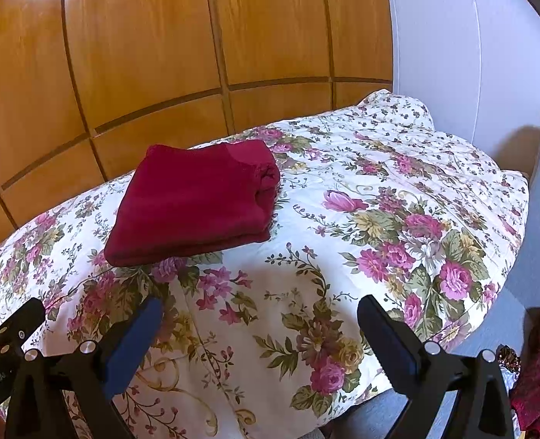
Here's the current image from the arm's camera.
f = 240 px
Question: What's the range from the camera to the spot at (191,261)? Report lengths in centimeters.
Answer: Approximately 26.6 cm.

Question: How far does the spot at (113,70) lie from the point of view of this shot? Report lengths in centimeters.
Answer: Depth: 41.5 cm.

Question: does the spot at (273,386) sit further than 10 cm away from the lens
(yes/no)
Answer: yes

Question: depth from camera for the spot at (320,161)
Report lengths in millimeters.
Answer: It's about 471 mm away.

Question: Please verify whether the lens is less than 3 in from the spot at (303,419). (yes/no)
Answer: no

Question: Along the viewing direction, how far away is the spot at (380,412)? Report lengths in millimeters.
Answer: Depth: 248 mm.

